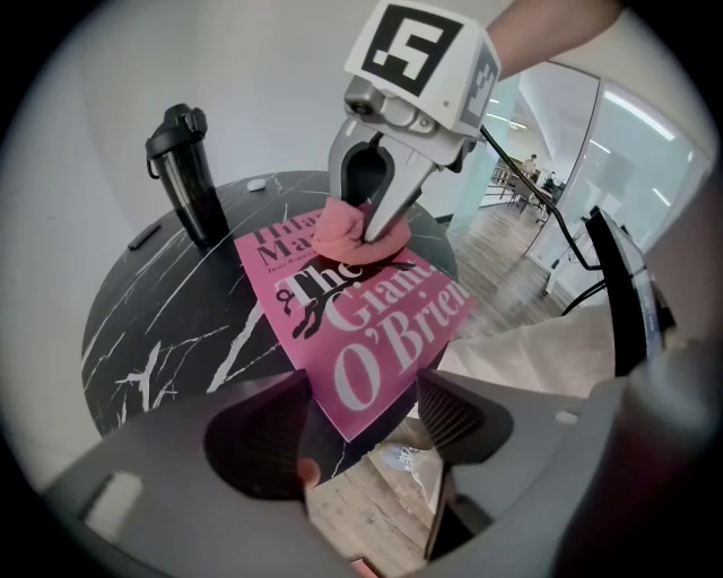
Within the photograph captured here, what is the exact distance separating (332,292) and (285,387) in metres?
0.086

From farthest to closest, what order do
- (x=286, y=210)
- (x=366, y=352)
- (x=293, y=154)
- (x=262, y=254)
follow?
1. (x=293, y=154)
2. (x=286, y=210)
3. (x=262, y=254)
4. (x=366, y=352)

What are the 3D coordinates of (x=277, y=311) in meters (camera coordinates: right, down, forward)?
(-0.068, 0.019, 0.124)

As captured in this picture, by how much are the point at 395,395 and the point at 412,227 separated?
258mm

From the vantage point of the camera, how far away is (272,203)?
32.2 centimetres

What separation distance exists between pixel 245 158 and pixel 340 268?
2.576ft

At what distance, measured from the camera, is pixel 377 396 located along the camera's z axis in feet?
0.301

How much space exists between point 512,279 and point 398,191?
1778 millimetres

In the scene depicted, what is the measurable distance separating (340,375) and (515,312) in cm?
152.3

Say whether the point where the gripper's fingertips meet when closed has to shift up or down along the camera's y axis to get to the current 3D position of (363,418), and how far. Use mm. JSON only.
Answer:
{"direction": "down", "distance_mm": 22}

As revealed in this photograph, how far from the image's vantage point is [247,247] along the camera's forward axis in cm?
17.2

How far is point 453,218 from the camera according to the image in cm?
149.6

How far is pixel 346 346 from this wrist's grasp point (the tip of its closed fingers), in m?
0.024

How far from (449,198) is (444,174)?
25.3 centimetres

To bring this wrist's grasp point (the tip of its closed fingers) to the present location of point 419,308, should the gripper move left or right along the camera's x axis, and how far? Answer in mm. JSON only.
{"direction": "right", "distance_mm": 38}

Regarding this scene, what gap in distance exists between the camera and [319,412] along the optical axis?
4.13 inches

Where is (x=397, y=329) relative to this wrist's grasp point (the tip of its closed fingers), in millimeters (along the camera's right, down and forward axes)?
(16, -22, 13)

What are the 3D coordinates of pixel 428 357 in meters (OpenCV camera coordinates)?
(0.045, 0.049, 0.110)

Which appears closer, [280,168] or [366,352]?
[366,352]

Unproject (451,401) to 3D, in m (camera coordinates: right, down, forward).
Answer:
(0.036, 0.047, 0.058)

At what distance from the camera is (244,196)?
354mm

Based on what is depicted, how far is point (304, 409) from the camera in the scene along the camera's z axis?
0.077 m

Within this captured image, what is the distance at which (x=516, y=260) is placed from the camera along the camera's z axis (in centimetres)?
150.5

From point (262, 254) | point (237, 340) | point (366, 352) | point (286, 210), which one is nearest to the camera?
point (366, 352)

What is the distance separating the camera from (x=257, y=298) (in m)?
0.163

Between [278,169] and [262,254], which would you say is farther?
[278,169]

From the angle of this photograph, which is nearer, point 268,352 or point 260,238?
point 268,352
